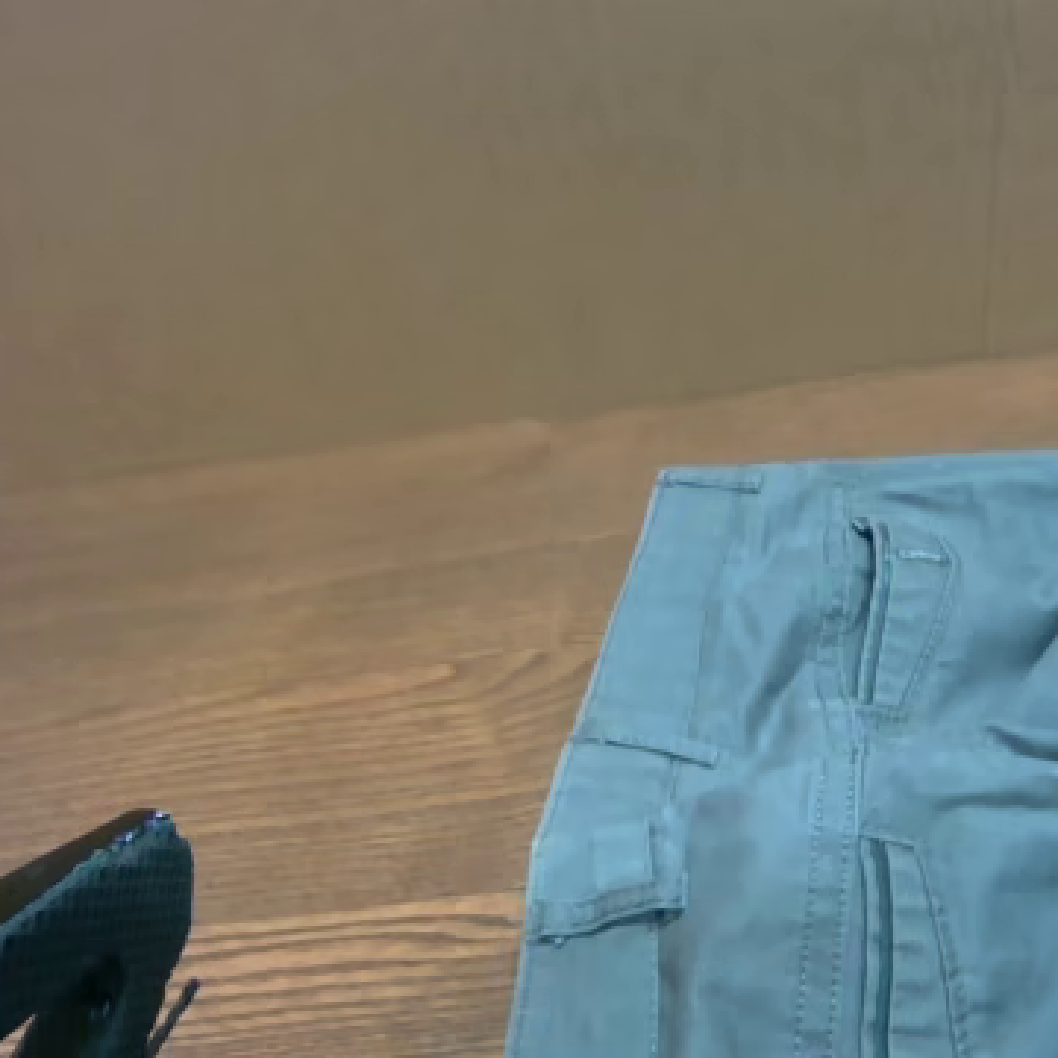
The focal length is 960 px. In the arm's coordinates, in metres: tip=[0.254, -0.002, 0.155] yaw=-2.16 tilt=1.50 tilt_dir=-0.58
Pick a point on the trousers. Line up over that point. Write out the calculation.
Trousers: pixel (1030, 733)
Spot straight below the gripper: below the picture
Gap right in the picture ≈ 0.105 m
Gap up in the picture ≈ 0.162 m
Picture right, in the arm's axes = (cos(yaw), sin(yaw)) = (cos(-2.16), sin(-2.16)) = (-0.556, -0.831)
Picture up, in the arm's axes = (-sin(yaw), cos(yaw)) = (0.831, -0.556)
Move = gap right × picture right + gap up × picture up = 0.105 × (-0.556, -0.831) + 0.162 × (0.831, -0.556) = (0.076, -0.177) m
New position = tip + move = (0.254, -0.002) + (0.076, -0.177) = (0.330, -0.179) m
Distance to move = √(0.076² + (-0.177)²) = 0.193 m
Already lined up (within 0.02 m)? 0.193 ≥ 0.02, so no
